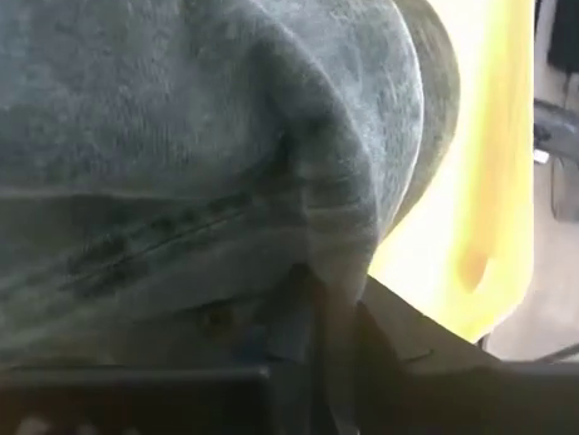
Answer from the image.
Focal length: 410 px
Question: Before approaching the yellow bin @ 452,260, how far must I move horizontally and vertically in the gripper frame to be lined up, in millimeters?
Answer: right: 71 mm, down: 40 mm

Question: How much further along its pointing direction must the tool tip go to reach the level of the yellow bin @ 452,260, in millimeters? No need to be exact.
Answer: 89 mm

